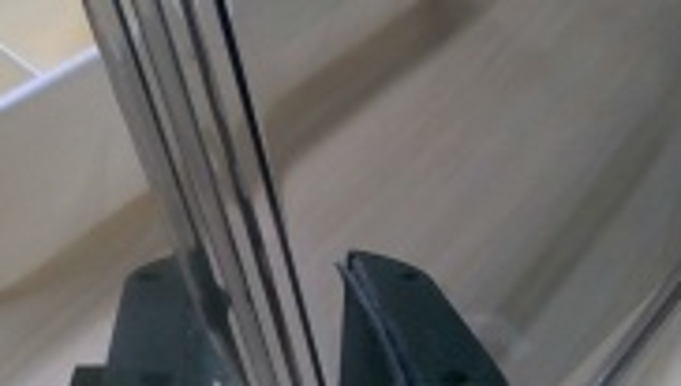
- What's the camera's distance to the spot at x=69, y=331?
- 222 millimetres
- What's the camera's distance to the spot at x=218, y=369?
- 85 millimetres
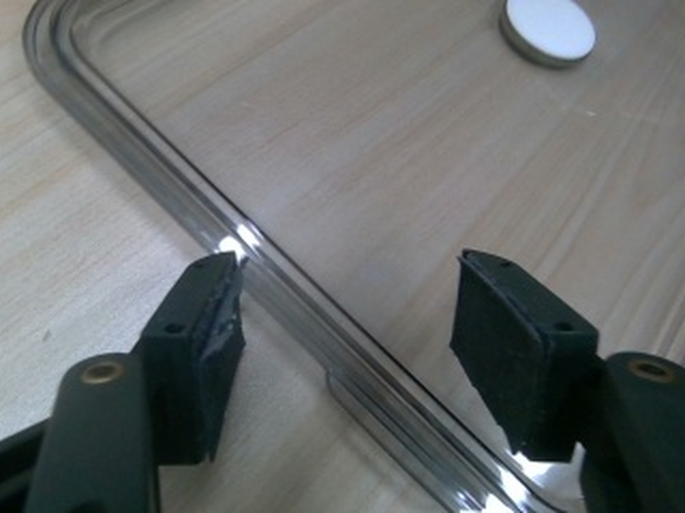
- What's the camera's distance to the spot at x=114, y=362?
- 61 millimetres
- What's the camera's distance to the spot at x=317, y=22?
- 154 millimetres
